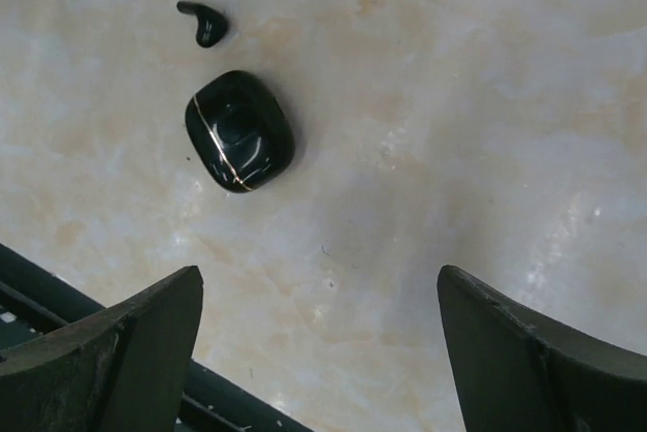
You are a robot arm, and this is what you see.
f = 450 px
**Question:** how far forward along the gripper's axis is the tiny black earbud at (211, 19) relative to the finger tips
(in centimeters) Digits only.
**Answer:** 12

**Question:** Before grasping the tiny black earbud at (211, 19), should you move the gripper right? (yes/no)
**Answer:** No.

